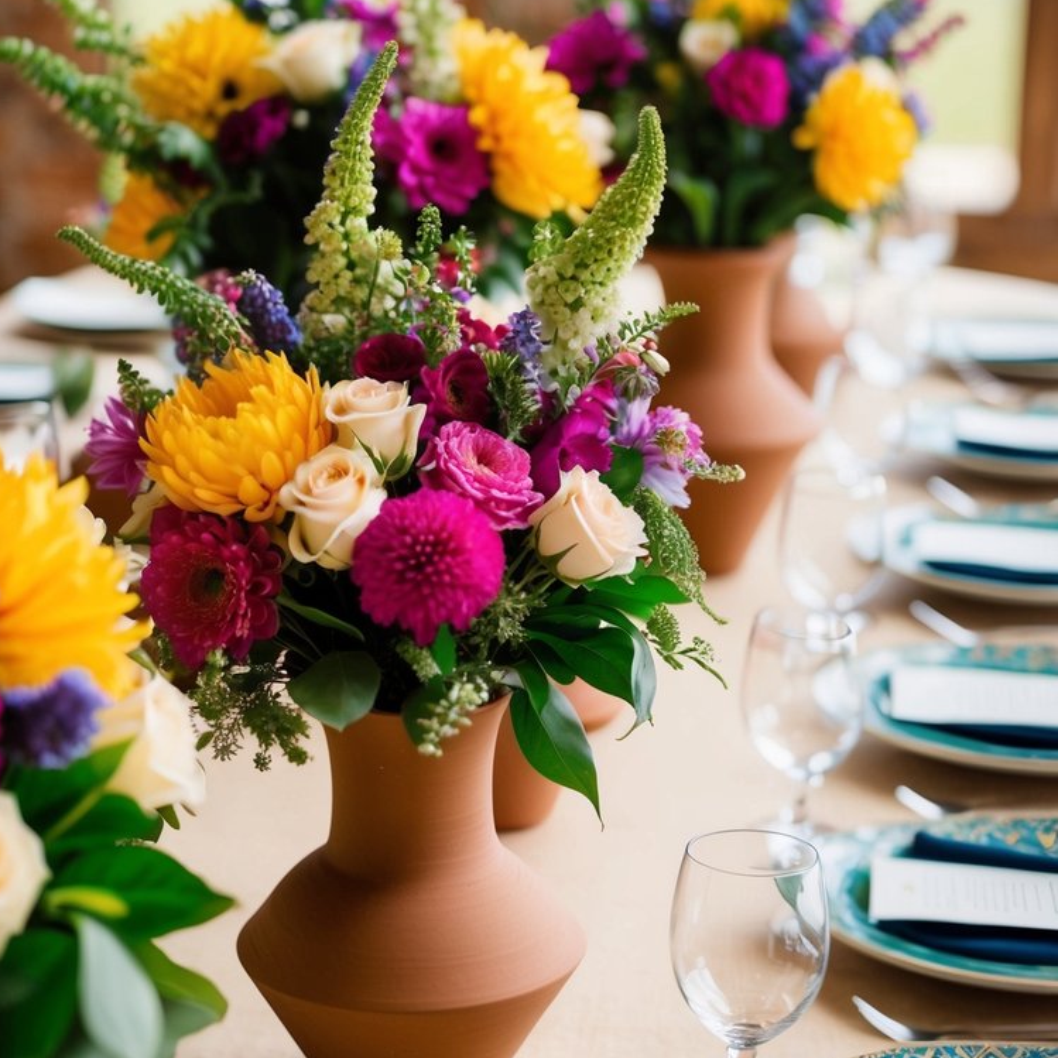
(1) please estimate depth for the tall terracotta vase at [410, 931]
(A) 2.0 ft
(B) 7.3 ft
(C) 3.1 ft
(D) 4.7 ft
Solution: (D) 4.7 ft
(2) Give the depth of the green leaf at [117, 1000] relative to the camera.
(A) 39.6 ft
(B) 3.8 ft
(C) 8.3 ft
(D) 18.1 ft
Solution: (B) 3.8 ft
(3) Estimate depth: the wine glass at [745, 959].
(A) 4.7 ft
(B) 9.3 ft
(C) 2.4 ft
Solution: (A) 4.7 ft
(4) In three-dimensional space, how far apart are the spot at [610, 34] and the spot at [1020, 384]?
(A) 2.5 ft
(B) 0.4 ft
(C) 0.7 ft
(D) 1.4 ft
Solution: (A) 2.5 ft
